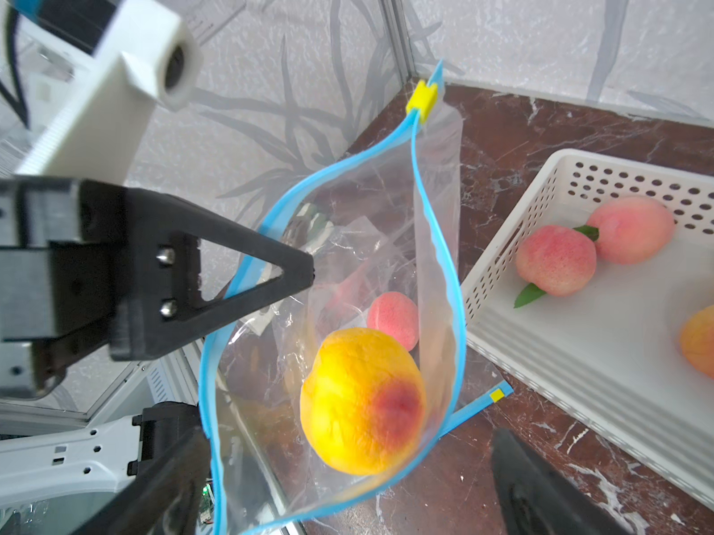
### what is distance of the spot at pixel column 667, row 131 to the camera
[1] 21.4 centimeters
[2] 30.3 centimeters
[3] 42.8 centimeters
3

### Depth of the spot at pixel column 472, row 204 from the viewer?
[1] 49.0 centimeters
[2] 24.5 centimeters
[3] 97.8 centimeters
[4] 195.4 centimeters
1

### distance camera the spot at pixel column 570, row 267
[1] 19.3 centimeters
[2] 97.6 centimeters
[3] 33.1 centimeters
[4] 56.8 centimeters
3

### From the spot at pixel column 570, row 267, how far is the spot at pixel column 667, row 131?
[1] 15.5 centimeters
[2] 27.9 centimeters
2

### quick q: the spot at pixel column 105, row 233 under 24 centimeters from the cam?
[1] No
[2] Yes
2

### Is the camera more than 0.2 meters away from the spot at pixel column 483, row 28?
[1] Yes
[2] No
1

